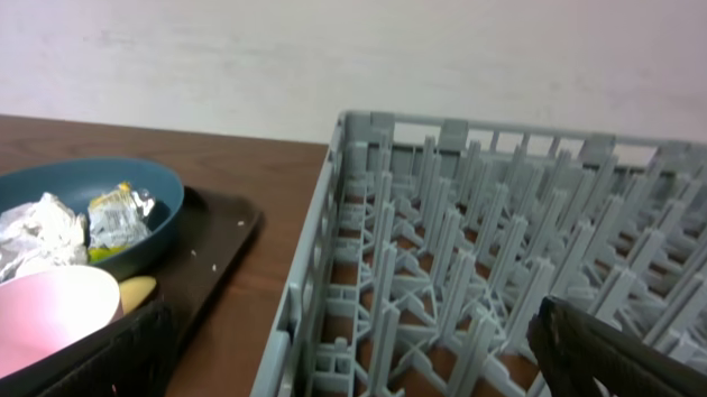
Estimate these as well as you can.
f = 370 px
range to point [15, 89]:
59 cm.
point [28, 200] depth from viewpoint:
36 cm.
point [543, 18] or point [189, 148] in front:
Point [543, 18].
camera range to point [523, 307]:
26 cm.
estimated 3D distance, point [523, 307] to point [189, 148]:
50 cm.
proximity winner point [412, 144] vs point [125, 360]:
Point [125, 360].
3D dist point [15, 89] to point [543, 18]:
83 cm.
